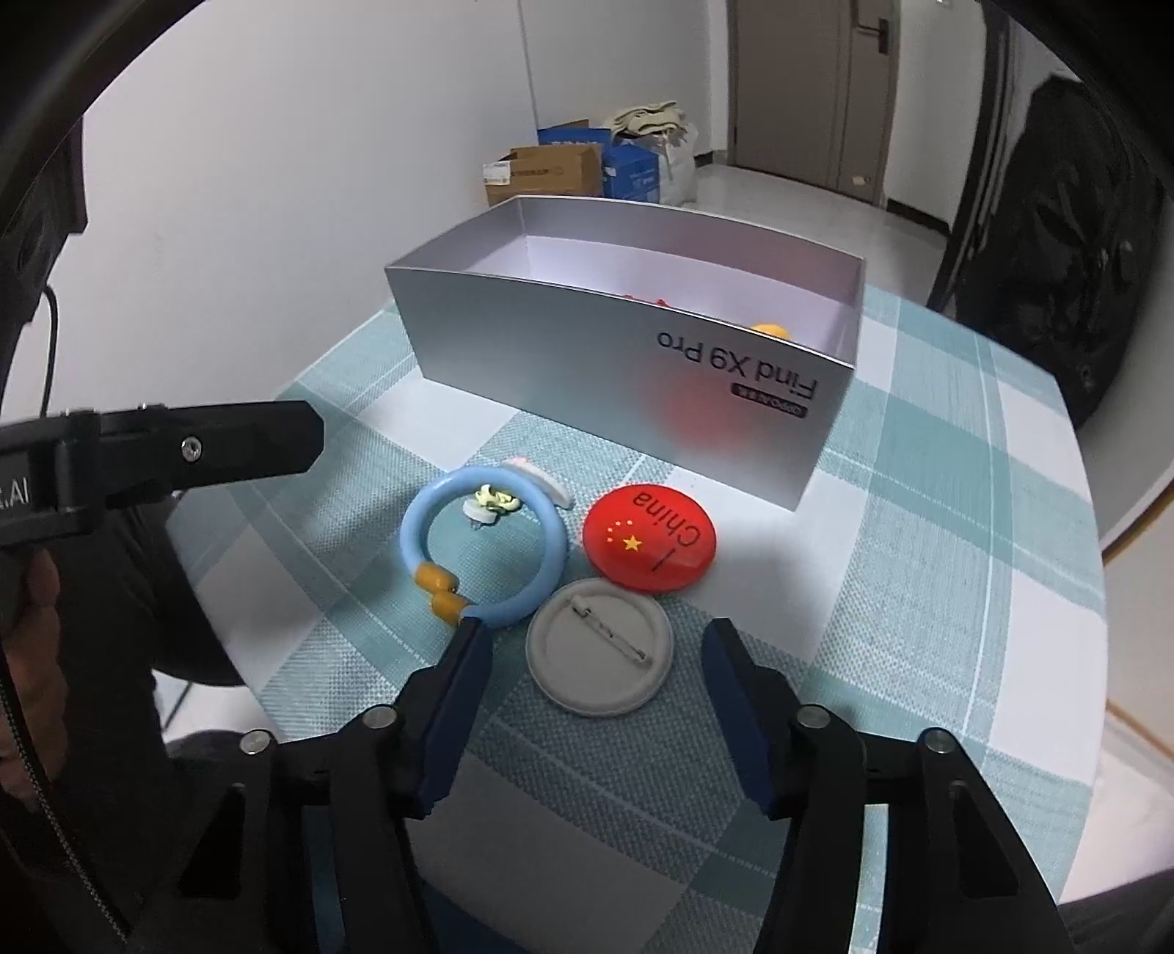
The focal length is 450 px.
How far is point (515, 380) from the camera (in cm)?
17.2
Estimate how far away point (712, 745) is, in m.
0.106
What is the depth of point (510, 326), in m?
0.149
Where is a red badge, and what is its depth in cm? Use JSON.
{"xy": [650, 538], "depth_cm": 13.7}
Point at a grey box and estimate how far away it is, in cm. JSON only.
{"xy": [601, 316], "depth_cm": 12.7}
